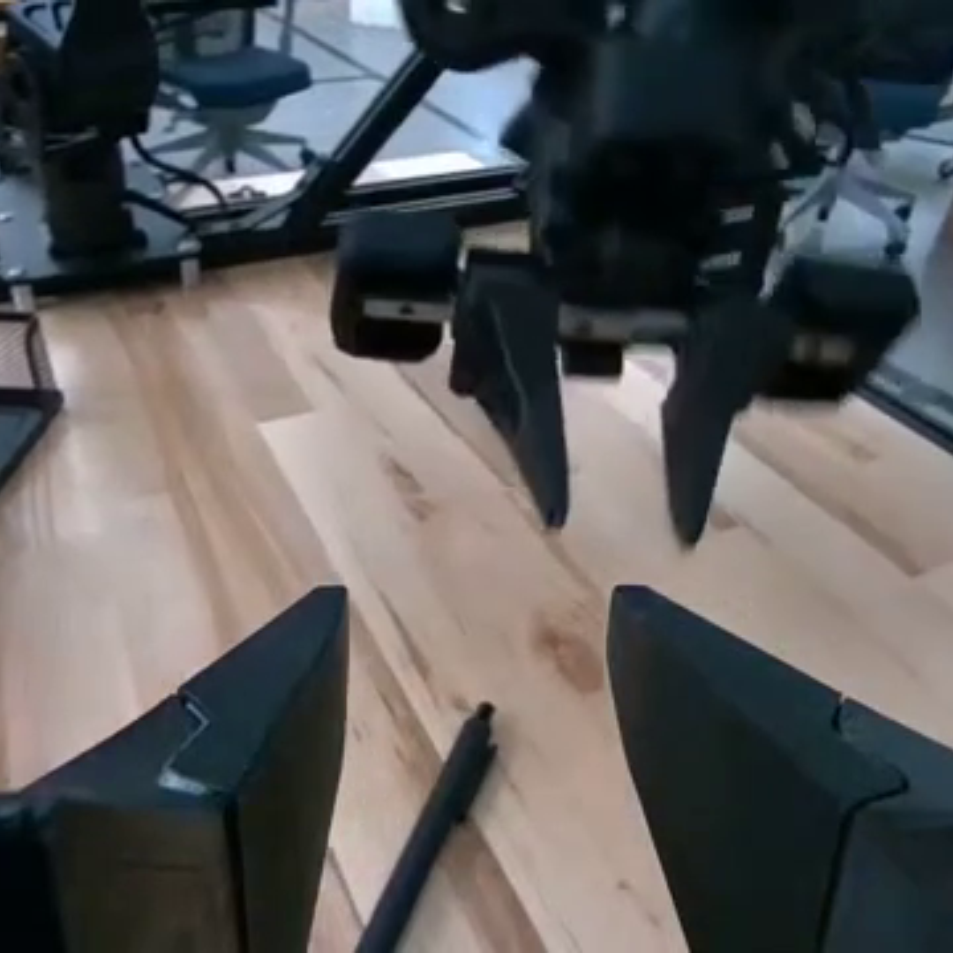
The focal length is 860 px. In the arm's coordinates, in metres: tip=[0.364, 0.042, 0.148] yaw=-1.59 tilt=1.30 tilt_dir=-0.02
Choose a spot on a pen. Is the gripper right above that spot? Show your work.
Pen: at (440, 821)
Going straight down, the gripper lands: below the picture
Gap right in the picture ≈ -0.005 m
Gap up in the picture ≈ 0.077 m
Picture right, in the arm's axes = (cos(yaw), sin(yaw)) = (cos(-1.59), sin(-1.59)) = (-0.019, -1.000)
Picture up, in the arm's axes = (-sin(yaw), cos(yaw)) = (1.000, -0.019)
Move = gap right × picture right + gap up × picture up = -0.005 × (-0.019, -1.000) + 0.077 × (1.000, -0.019) = (0.077, 0.004) m
New position = tip + move = (0.364, 0.042) + (0.077, 0.004) = (0.441, 0.046) m
Distance to move = √(0.077² + 0.004²) = 0.077 m
Lined up (within 0.02 m)? 0.077 ≥ 0.02, so no
